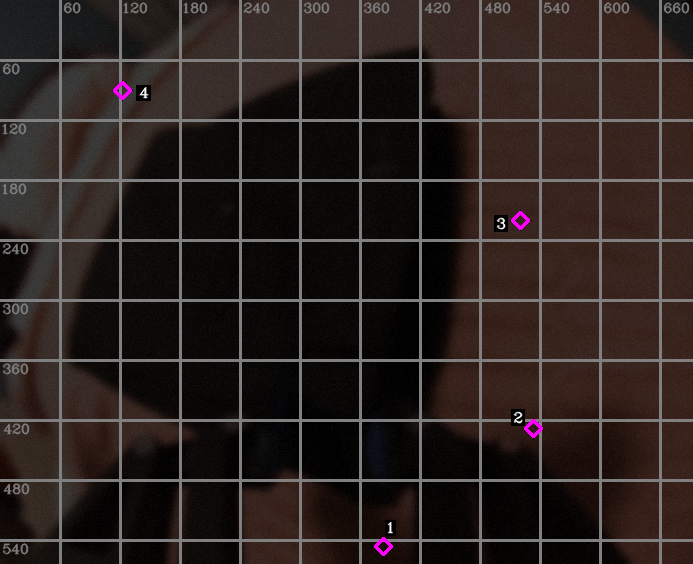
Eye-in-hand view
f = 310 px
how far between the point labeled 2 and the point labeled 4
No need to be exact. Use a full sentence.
The actual distance between the point labeled 2 and the point labeled 4 is close to 1649 millimeters.

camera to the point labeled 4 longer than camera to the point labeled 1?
yes

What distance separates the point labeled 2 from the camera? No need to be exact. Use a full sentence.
The point labeled 2 appears at a camera distance of 114 millimeters.

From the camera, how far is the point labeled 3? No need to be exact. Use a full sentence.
From the lens, the point labeled 3 is about 154 millimeters away.

